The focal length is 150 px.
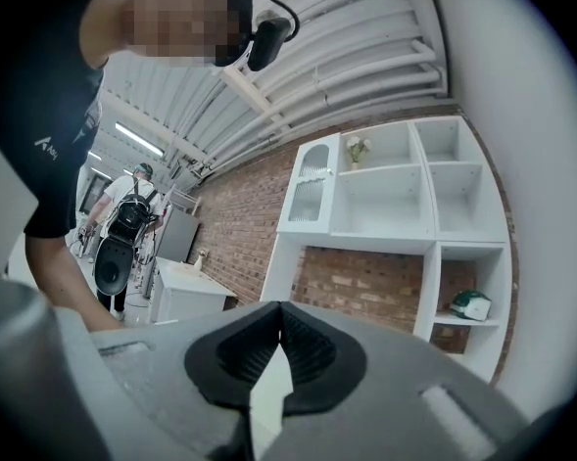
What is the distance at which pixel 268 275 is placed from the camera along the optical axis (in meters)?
0.769

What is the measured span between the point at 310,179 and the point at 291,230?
31.3 centimetres

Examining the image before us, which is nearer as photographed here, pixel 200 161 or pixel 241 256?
pixel 241 256

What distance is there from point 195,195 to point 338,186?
407.1cm

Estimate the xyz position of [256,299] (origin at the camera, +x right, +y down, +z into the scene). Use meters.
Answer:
(-0.267, 0.578, 1.168)

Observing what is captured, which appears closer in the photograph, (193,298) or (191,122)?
(193,298)

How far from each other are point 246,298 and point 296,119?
1874 mm

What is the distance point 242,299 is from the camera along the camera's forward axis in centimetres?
125.2

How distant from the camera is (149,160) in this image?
3334 millimetres

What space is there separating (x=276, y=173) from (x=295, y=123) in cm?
64.4

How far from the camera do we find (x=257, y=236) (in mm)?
1443

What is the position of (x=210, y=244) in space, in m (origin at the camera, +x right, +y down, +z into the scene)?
(-1.146, 0.208, 2.006)

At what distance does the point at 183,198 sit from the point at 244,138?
82.68 inches

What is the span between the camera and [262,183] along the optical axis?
1736 millimetres

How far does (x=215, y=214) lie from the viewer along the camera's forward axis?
226.8 cm

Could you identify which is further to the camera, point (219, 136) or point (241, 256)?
point (219, 136)

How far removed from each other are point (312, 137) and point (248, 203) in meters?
1.080

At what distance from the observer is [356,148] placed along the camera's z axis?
2.432 feet

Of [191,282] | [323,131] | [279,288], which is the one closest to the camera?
[279,288]

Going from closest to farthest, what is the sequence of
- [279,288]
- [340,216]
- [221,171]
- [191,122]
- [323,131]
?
[340,216], [279,288], [323,131], [191,122], [221,171]

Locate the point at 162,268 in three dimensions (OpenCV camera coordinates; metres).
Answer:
(-1.237, 0.390, 1.161)

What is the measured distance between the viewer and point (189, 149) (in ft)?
8.542

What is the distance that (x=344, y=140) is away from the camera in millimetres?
822
